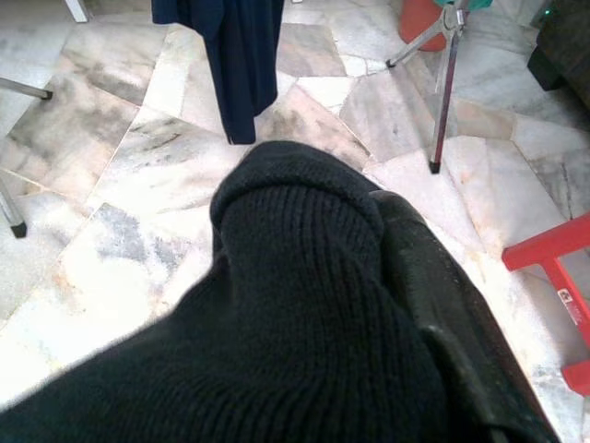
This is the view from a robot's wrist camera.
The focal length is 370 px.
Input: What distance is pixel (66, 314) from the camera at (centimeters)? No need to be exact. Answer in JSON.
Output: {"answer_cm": 80}
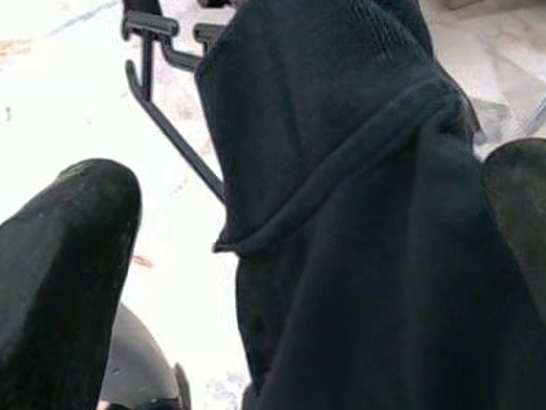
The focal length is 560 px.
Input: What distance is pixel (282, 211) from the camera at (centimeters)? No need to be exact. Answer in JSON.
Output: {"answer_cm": 18}
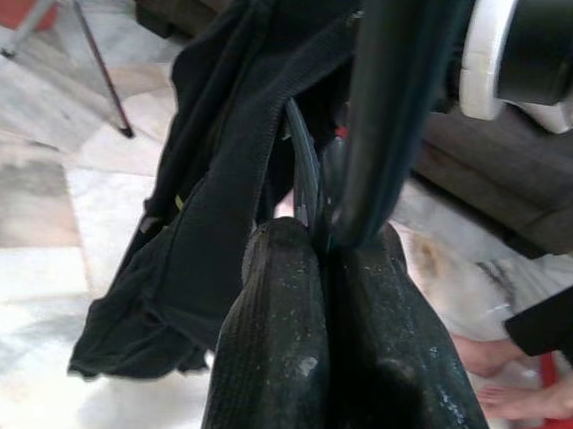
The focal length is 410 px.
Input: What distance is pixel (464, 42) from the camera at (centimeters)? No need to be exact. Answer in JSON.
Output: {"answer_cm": 15}
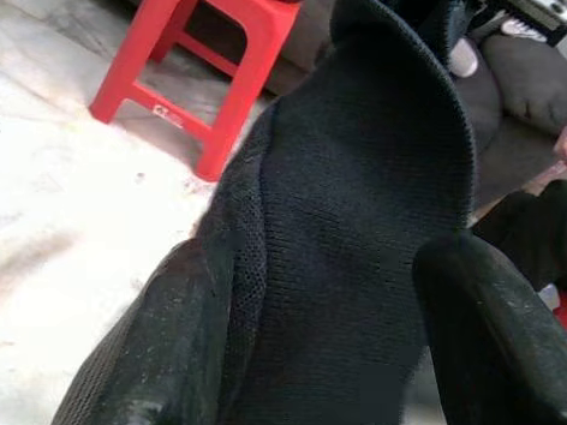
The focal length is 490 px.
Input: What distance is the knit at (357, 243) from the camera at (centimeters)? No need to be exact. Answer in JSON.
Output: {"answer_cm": 11}
